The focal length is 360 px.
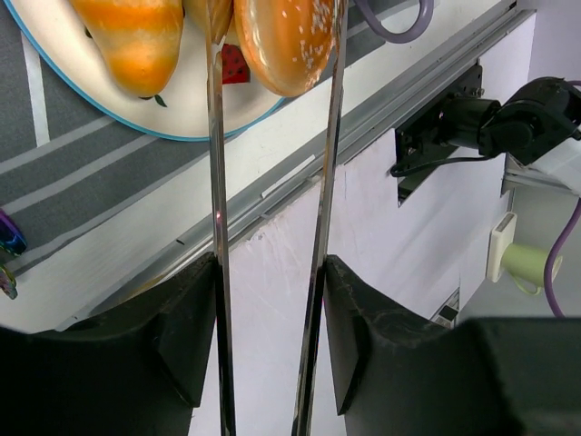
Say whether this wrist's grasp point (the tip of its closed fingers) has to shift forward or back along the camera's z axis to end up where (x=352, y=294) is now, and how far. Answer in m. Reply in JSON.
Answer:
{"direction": "back", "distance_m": 0.053}

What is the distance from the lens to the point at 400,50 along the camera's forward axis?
385mm

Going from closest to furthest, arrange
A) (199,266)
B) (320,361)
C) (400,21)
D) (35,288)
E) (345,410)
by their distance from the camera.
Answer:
(345,410), (199,266), (35,288), (400,21), (320,361)

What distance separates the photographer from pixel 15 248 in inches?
8.12

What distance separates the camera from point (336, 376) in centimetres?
11.0

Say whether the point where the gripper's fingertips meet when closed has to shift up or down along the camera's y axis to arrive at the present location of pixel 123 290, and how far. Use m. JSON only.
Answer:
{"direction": "down", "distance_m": 0.035}

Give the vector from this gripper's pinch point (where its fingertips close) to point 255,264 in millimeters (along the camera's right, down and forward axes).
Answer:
(-22, 25, 195)

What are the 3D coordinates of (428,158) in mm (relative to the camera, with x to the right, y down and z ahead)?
(196, -86, 483)

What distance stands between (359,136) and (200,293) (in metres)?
0.313

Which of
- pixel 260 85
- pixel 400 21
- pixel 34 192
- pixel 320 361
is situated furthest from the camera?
pixel 320 361

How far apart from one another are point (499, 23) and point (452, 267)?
44.6 cm

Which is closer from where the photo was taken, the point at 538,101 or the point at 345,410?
the point at 345,410

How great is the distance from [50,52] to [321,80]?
21.3 cm

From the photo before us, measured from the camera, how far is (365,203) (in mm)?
434

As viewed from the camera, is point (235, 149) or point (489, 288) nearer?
point (235, 149)

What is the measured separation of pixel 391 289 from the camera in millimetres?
572

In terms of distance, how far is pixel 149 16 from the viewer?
17.5 centimetres

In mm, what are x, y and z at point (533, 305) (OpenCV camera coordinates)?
(629, 212, 888)

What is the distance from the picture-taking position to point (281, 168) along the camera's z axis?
330 mm

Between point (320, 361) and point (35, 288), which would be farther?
point (320, 361)

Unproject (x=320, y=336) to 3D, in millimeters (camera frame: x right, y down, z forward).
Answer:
(47, 146, 453)

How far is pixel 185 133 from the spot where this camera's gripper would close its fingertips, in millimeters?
130

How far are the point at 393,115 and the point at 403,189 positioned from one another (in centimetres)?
11.2

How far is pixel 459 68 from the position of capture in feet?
1.550

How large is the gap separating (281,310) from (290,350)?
7.2 cm

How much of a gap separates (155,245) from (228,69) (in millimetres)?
140

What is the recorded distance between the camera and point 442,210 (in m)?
0.599
